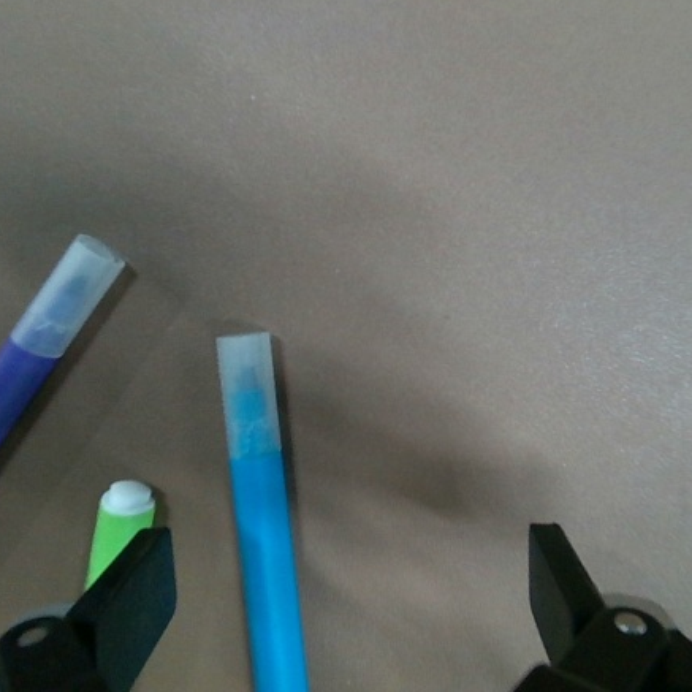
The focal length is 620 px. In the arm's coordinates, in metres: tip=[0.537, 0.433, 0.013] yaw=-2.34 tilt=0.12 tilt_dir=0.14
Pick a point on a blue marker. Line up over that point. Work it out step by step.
Blue marker: at (266, 564)
Spot straight below the gripper: (360, 514)
Error right in the picture: about -0.026 m
Error up in the picture: about -0.011 m
Picture right, in the arm's axes = (cos(yaw), sin(yaw)) = (cos(-2.34), sin(-2.34)) = (-0.696, -0.718)
Picture up, in the arm's axes = (-sin(yaw), cos(yaw)) = (0.718, -0.696)
Move = error right * picture right + error up * picture up = -0.026 * (-0.696, -0.718) + (-0.011) * (0.718, -0.696) = (0.010, 0.026) m
Target = tip + move = (0.537, 0.433) + (0.010, 0.026) = (0.547, 0.459) m
Length of the move = sqrt(0.010^2 + 0.026^2) = 0.028 m
Lined up to begin with (within 0.02 m)? 0.028 >= 0.02, so no
